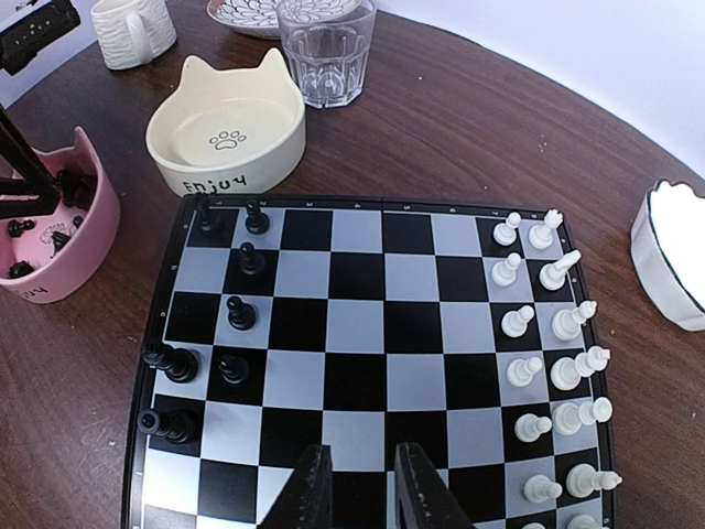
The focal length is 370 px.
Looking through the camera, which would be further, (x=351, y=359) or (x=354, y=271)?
(x=354, y=271)

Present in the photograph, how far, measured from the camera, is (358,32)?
0.258 m

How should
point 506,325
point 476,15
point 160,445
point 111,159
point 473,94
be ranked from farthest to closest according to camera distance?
1. point 476,15
2. point 473,94
3. point 111,159
4. point 506,325
5. point 160,445

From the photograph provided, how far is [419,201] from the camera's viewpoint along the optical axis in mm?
251

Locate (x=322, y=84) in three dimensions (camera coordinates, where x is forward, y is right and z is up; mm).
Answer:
(298, -31, 153)

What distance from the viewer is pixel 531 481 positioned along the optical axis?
0.525 feet

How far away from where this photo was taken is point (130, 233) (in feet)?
0.813

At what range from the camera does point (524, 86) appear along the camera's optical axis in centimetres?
36.8

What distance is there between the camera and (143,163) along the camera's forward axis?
0.283 metres

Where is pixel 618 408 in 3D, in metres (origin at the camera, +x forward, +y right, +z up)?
(0.197, 0.176, -0.099)

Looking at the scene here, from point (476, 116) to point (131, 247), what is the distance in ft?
1.055

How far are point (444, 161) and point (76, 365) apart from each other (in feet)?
1.040

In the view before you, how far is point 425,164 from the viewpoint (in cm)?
29.1

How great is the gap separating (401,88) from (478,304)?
0.239 meters

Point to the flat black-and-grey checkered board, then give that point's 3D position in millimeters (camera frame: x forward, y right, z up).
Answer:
(375, 330), at (204, 9, -38)

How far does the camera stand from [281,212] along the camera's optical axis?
0.241 metres

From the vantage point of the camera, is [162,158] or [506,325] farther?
[162,158]

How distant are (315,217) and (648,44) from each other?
17.01 inches
